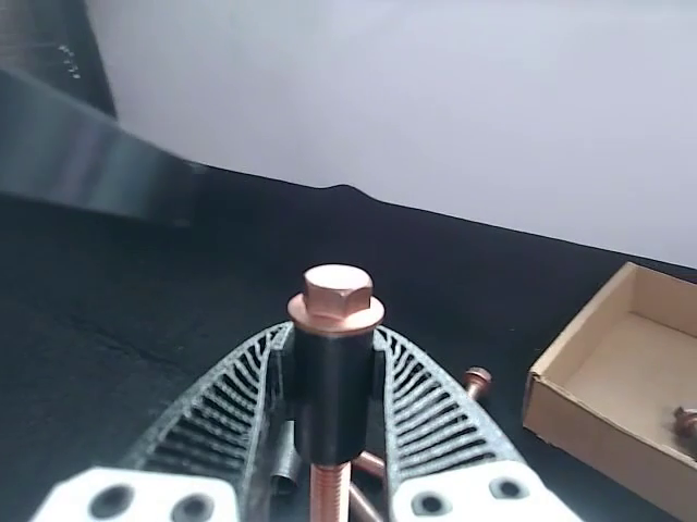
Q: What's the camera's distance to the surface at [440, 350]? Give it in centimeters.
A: approximately 34.1 centimeters
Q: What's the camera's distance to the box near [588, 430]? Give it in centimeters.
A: approximately 25.0 centimeters
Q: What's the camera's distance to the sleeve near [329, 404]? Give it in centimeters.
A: approximately 12.2 centimeters
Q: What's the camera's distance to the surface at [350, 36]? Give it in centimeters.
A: approximately 49.4 centimeters
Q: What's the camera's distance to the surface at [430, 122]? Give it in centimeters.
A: approximately 49.1 centimeters
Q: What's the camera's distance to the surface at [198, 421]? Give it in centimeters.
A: approximately 9.3 centimeters
